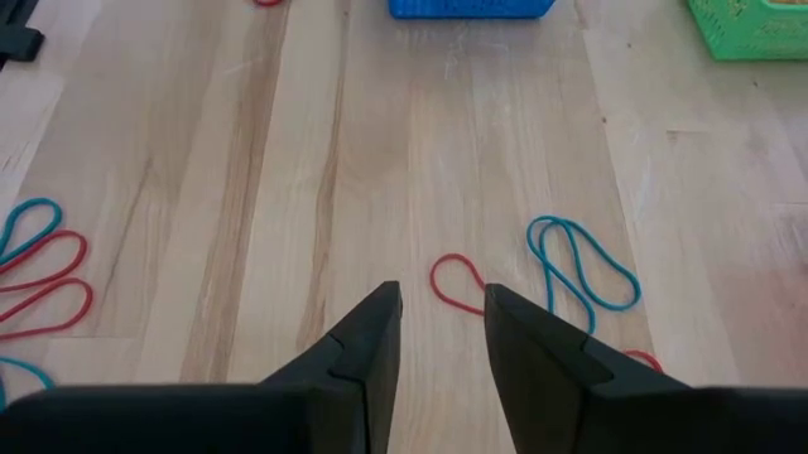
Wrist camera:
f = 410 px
From where the picture was taken, the green basket @ (753,29) is about 29.2 centimetres away.
The end effector points straight at the green basket @ (753,29) after shifting 23.8 centimetres to the right and 8.7 centimetres up.
